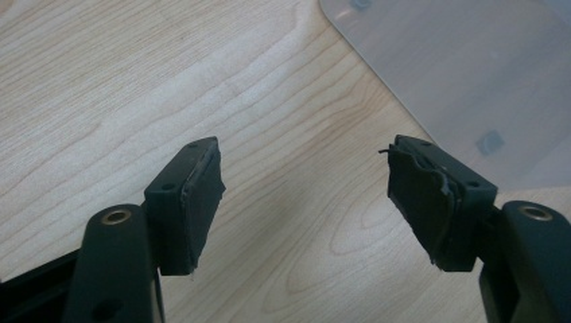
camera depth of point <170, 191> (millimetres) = 72
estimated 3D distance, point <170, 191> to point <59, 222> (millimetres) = 111
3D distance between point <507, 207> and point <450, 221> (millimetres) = 13
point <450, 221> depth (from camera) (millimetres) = 74
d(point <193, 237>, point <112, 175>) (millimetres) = 99
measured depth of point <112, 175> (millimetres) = 150
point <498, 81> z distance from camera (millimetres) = 184
